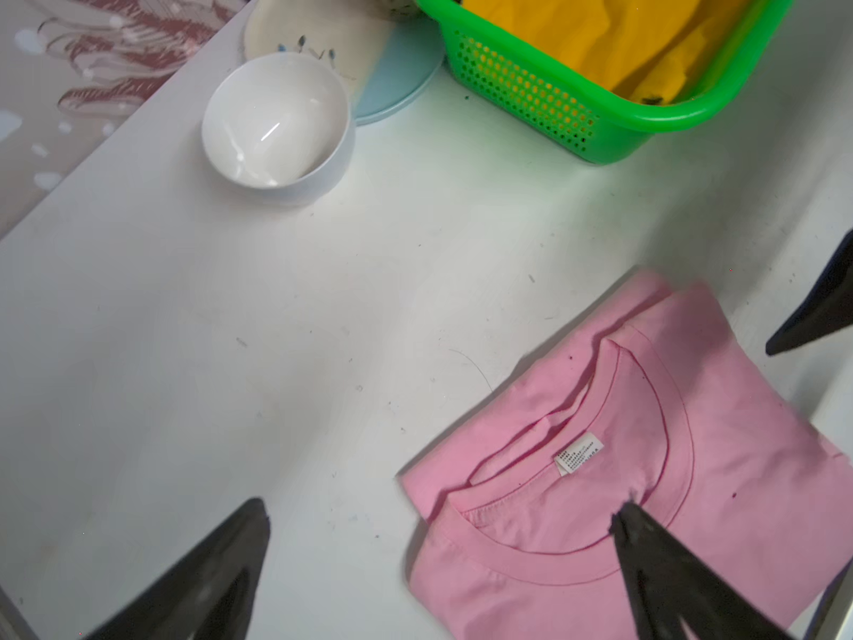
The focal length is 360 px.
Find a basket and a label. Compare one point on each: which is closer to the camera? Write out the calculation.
Basket: pixel (491, 74), depth ≈ 30.5 cm
Label: pixel (587, 445), depth ≈ 27.0 cm
Depths: 27.0 < 30.5
Closer to the camera: label
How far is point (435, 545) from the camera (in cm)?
25.6
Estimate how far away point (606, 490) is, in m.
0.267
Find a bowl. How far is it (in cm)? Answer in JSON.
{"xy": [278, 123], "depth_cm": 31.2}
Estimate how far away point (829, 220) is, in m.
0.309
